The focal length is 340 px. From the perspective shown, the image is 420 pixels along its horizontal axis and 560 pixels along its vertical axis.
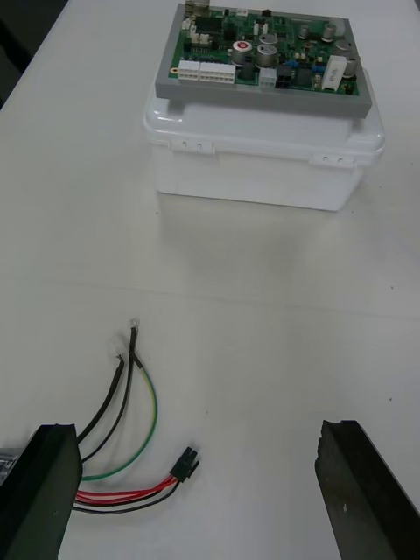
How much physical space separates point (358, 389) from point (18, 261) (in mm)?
380

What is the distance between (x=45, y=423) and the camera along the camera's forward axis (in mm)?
299

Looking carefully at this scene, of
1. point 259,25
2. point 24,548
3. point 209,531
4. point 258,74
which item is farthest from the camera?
point 259,25

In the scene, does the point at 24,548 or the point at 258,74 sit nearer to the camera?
the point at 24,548

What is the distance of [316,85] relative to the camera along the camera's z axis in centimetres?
31.3

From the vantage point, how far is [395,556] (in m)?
0.067

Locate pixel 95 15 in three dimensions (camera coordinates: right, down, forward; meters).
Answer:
(-0.222, -0.526, 0.677)

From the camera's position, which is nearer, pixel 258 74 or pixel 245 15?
pixel 258 74

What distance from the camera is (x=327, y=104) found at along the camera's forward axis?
1.002 ft

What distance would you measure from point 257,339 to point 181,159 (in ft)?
0.694

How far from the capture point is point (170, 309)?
36.0cm

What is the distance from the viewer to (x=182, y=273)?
38.3 cm

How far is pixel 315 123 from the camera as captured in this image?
0.329 metres

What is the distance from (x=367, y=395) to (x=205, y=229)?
0.248 metres

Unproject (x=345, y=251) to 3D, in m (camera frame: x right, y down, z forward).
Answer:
(0.165, -0.033, 0.409)

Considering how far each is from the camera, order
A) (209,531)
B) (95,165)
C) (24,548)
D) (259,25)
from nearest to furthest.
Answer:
(24,548) → (209,531) → (259,25) → (95,165)

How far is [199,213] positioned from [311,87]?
7.17 inches

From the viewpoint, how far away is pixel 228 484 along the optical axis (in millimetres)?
282

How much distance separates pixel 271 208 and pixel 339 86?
0.516 feet

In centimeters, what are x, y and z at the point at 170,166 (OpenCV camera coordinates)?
(-4.2, -12.8, 39.1)

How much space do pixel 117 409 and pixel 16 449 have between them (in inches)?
3.46

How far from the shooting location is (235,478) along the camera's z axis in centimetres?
28.5

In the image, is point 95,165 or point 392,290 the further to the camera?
point 95,165
